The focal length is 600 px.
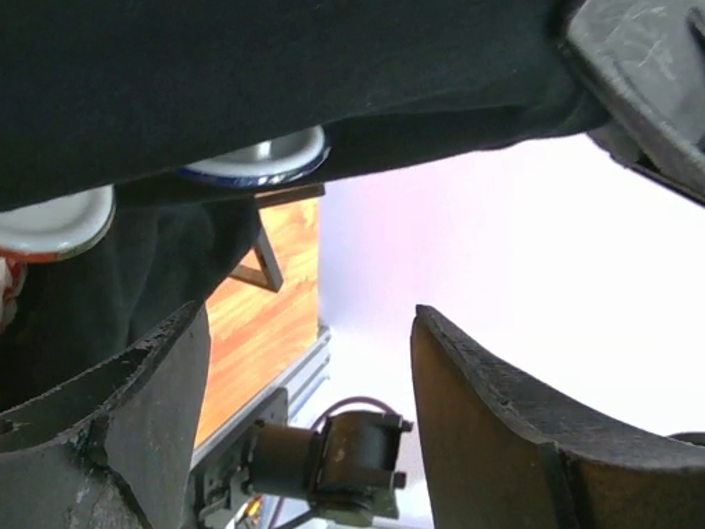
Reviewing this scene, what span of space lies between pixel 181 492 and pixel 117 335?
164 mm

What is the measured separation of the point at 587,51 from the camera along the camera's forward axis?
0.125m

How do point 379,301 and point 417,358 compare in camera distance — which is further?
point 379,301

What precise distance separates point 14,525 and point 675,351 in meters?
0.823

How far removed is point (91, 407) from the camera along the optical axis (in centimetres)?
8.1

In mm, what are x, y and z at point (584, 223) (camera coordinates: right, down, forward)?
(286, -51, 753)

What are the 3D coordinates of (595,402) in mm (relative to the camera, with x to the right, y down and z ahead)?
(310, 177, 785)

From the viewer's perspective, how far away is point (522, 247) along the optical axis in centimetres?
77.4

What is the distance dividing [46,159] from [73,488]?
5.4 centimetres

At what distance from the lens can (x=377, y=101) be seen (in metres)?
0.113

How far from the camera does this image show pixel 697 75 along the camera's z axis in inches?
5.82

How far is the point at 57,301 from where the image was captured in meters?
0.244

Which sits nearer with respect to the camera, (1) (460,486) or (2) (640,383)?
(1) (460,486)

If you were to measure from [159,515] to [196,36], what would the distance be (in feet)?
0.265

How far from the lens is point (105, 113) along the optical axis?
0.306 feet

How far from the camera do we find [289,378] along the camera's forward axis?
0.686m

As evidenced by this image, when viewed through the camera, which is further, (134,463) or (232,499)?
(232,499)
